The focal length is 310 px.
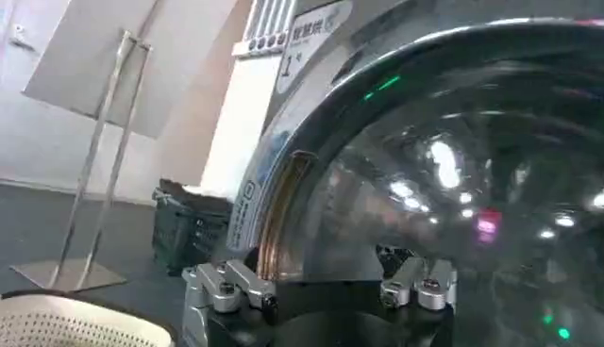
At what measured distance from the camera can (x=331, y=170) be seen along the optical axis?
11.01 inches

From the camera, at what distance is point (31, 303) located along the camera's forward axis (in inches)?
25.28

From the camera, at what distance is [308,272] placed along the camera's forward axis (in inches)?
12.05

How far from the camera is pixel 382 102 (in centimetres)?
24.7

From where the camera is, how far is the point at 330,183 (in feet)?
0.936

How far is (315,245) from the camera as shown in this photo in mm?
306

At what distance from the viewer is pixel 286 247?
1.025 ft
